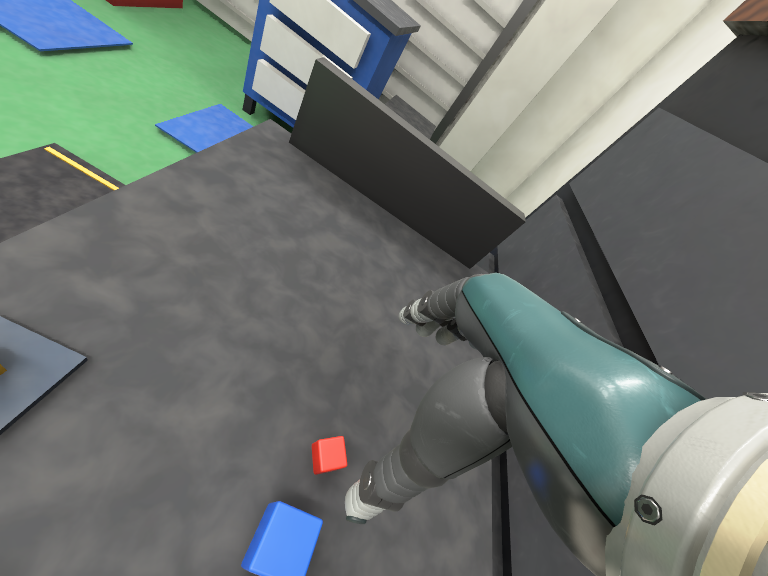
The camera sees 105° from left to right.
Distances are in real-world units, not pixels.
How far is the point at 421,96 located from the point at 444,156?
2.512 metres

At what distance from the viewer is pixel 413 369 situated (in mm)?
497

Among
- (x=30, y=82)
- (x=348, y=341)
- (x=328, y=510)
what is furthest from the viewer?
(x=30, y=82)

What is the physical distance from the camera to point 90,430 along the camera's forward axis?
0.267 metres

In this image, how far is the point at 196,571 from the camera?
25.3 cm

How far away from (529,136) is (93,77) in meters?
3.250

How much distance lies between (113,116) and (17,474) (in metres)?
2.008

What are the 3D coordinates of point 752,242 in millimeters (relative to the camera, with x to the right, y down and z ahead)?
(465, -57, 372)

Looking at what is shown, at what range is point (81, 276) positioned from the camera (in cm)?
32.9

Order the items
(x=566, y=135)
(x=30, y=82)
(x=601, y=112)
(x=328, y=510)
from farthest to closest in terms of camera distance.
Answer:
(x=566, y=135) → (x=601, y=112) → (x=30, y=82) → (x=328, y=510)

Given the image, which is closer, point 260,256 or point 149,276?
point 149,276

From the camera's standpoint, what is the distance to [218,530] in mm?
274

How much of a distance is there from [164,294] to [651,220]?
76.8 cm

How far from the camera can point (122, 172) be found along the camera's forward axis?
4.548 ft

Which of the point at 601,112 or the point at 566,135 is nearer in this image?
the point at 601,112

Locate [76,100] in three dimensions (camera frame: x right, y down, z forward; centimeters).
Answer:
(-154.0, -93.9, 147.5)

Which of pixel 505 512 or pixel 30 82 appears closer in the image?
pixel 505 512

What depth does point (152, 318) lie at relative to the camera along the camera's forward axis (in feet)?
1.122

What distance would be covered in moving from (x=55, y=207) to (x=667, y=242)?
1.866m

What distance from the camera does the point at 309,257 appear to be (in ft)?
1.695

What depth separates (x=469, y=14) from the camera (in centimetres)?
223.8

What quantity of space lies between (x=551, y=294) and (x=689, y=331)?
0.854ft

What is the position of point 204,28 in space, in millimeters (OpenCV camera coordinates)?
(-1531, -2213, 2513)
